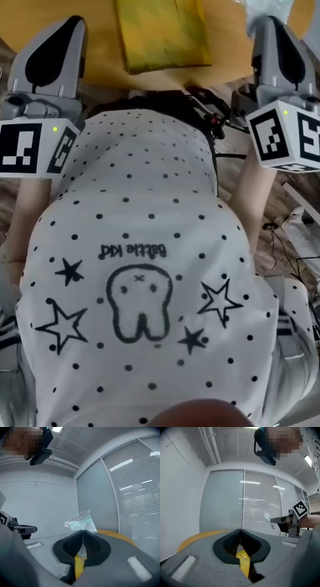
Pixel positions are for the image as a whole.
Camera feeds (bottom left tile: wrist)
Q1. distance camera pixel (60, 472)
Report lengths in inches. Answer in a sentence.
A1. In this image, the depth of pixel (60, 472) is roughly 55.9 in.

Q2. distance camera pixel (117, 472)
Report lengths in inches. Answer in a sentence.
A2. In this image, the depth of pixel (117, 472) is roughly 20.2 in.

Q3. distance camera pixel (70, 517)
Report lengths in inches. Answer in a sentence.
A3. In this image, the depth of pixel (70, 517) is roughly 55.6 in.

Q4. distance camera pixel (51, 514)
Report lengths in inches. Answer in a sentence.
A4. In this image, the depth of pixel (51, 514) is roughly 45.7 in.

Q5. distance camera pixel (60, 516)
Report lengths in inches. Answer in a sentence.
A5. In this image, the depth of pixel (60, 516) is roughly 49.9 in.

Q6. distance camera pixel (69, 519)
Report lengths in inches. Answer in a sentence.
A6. In this image, the depth of pixel (69, 519) is roughly 54.2 in.

